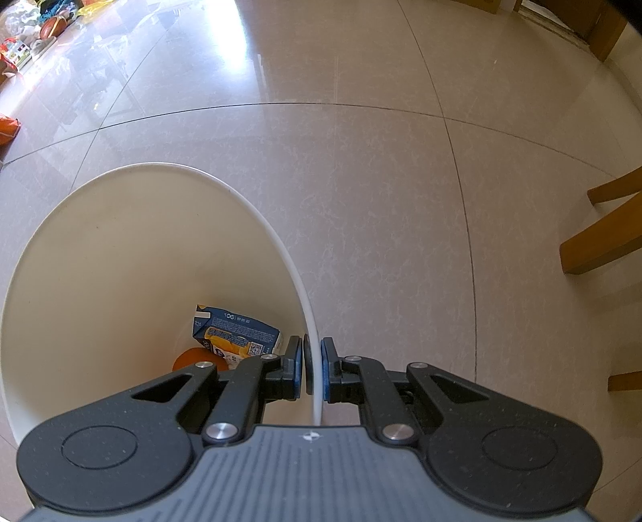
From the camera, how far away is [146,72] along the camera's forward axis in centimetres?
51.9

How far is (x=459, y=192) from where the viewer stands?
426 mm

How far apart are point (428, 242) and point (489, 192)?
16.0 centimetres

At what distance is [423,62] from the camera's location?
515 mm

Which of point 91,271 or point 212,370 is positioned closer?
point 212,370

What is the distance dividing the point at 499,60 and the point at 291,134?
64.9 centimetres

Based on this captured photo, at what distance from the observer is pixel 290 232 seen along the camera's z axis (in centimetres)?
40.1

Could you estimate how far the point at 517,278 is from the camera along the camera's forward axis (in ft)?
1.294

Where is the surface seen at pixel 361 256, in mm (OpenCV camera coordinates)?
(51, -28, 397)

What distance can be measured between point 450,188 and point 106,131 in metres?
0.702

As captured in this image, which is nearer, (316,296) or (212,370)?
(212,370)

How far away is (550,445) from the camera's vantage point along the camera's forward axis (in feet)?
0.138

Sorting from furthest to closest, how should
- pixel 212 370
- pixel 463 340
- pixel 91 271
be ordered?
1. pixel 463 340
2. pixel 91 271
3. pixel 212 370

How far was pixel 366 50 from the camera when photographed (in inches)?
20.41

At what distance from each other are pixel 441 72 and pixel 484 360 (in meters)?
0.584

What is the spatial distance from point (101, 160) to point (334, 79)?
1.611 ft

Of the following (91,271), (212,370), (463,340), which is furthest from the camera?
(463,340)

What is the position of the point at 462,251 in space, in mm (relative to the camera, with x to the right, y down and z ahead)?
(202, -38, 401)

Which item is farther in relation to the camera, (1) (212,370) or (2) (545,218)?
(2) (545,218)

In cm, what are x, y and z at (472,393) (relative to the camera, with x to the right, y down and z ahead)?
(4.1, 3.2, 7.1)

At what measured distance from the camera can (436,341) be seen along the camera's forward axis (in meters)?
0.370

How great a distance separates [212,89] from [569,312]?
0.783 meters

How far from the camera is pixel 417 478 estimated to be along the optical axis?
43 mm
